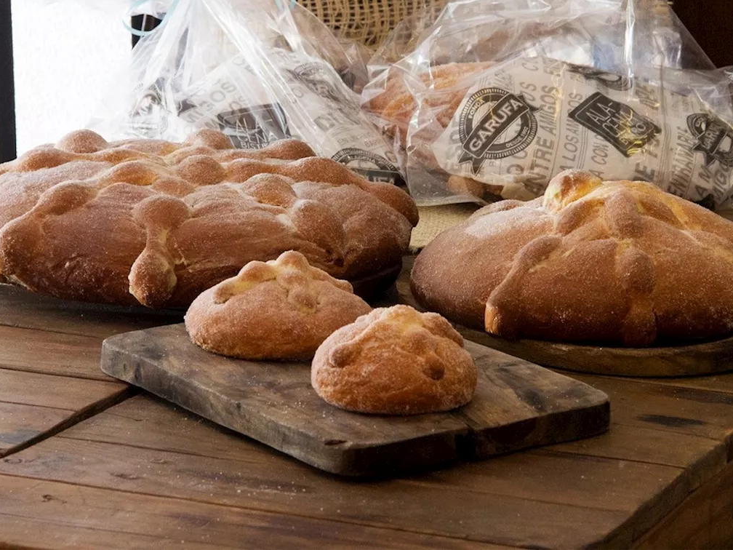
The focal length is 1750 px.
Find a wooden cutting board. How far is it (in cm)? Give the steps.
Pixel: (354, 436)
Opposite edges: (101, 364), (600, 431)
Size in the image = √((600 − 101)² + (431 − 364)²) = 503 px
True size ≈ 27.5 cm
Depth = focal length × true size ÷ size in the image = 1750 × 27.5 ÷ 503 = 95.7 cm
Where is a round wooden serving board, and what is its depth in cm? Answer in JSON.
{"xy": [619, 356], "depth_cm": 105.8}
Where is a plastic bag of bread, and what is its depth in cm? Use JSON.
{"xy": [578, 94], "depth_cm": 148.5}
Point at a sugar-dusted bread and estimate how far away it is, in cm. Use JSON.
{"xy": [169, 215], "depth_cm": 113.4}
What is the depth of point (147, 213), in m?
1.134
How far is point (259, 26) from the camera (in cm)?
162.5
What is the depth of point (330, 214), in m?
1.175
